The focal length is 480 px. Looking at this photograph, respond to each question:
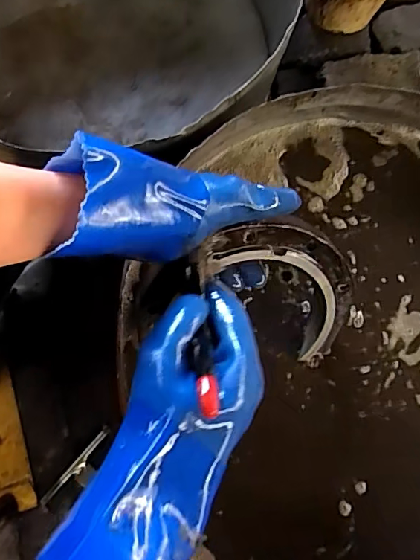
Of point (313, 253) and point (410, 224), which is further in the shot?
point (410, 224)

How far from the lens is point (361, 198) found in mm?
611

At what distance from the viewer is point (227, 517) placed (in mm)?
500

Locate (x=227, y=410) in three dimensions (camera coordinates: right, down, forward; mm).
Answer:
(11, 88, 337)

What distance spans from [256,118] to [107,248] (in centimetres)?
29.1

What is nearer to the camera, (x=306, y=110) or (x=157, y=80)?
(x=306, y=110)

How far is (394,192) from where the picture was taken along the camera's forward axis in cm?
62.1

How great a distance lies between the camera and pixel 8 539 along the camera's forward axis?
0.731 meters

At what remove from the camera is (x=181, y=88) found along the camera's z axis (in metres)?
0.745

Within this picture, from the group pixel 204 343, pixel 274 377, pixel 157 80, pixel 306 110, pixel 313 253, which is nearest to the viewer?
pixel 204 343

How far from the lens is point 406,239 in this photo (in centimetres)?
60.9

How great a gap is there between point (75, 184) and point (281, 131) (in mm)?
343

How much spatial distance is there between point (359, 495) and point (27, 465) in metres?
0.509

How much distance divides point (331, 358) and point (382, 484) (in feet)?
0.438

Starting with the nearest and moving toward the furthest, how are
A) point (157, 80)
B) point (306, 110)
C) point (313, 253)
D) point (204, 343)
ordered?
point (204, 343)
point (313, 253)
point (306, 110)
point (157, 80)

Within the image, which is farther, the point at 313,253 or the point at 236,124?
the point at 236,124

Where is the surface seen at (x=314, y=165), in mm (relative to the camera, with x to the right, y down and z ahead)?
(129, -144, 612)

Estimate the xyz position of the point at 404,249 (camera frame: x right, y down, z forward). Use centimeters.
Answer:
(22.9, -3.8, 60.6)

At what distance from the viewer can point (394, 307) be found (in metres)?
0.587

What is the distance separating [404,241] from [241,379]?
0.358 meters

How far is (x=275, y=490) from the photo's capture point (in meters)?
0.519

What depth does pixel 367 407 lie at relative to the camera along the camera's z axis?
1.810 feet

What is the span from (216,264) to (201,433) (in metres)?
0.175
